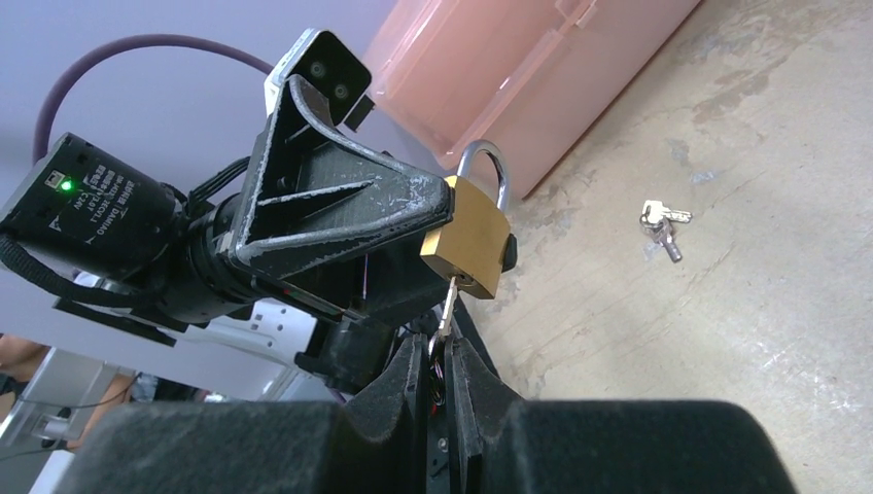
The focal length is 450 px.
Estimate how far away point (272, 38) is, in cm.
54.8
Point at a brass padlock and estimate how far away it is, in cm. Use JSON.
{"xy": [462, 247], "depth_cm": 15.0}
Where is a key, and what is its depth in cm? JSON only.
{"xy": [656, 211], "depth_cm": 36.8}
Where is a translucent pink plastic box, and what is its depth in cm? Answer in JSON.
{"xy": [501, 71], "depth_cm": 41.9}
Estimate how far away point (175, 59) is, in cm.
53.6
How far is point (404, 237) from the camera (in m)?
0.154
